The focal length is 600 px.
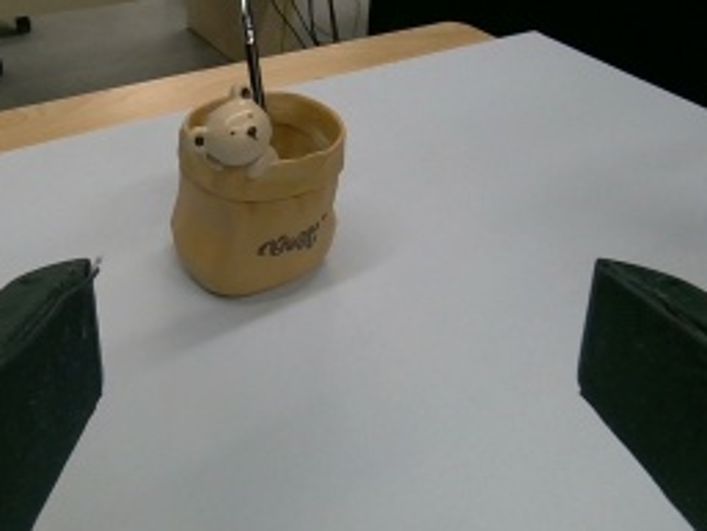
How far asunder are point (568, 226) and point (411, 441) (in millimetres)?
196

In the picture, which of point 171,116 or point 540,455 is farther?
point 171,116

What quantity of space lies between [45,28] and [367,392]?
2177mm

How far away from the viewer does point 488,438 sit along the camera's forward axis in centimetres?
25.9

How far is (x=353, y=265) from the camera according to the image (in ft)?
1.08

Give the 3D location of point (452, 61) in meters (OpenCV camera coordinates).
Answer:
(0.089, -0.188, 0.561)

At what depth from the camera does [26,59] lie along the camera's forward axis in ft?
5.75

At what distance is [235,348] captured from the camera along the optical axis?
0.27 m

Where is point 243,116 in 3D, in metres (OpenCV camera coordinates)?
(-0.045, -0.060, 0.235)

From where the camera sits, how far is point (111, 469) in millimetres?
220

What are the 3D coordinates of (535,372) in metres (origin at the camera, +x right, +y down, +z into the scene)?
(0.083, 0.050, 0.291)

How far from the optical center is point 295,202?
272 mm

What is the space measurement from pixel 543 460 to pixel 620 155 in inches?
11.40

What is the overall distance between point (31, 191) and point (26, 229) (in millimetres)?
37

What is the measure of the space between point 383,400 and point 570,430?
80 millimetres

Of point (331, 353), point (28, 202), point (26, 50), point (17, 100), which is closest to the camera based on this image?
point (331, 353)

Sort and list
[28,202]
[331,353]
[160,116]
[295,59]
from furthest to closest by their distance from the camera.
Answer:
[295,59], [160,116], [28,202], [331,353]

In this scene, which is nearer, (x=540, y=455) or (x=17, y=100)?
(x=540, y=455)

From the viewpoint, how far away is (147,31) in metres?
2.02

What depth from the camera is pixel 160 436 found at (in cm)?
23.4

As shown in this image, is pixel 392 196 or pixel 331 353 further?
pixel 392 196

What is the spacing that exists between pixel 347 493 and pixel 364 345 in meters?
0.08

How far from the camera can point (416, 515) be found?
0.749ft
